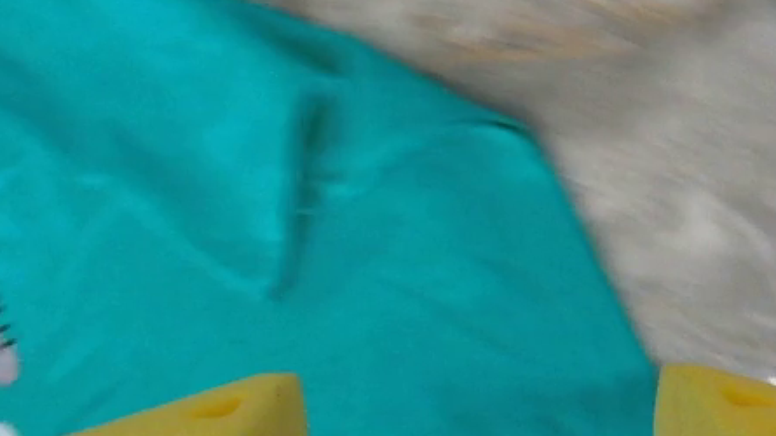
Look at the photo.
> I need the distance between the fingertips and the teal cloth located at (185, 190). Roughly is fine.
Roughly 8 in.
